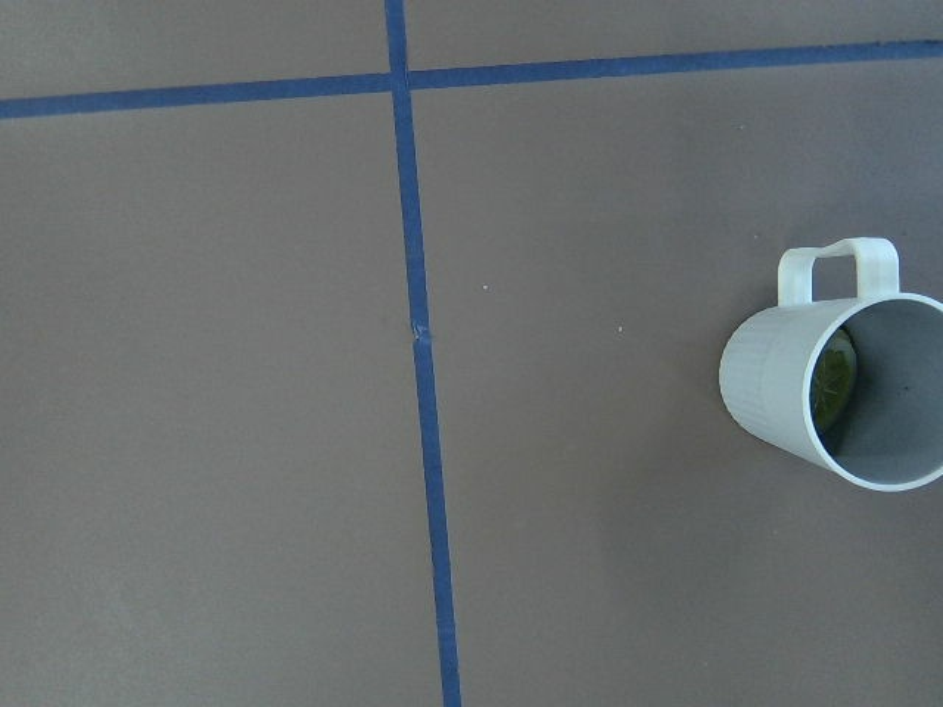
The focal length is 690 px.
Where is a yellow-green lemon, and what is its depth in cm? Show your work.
Location: (834, 388)
Edge pixels: (820, 430), (847, 333)
Apparent span = sqrt((847 - 820)^2 + (430 - 333)^2) = 101 px
Real span ≈ 5.4 cm
Depth = focal length * real span / apparent span = 690 * 5.4 / 101 = 36.9 cm
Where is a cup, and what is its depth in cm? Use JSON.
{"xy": [780, 376], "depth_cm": 31.3}
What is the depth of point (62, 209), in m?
0.361
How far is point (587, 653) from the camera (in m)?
0.385
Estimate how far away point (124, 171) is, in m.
0.361
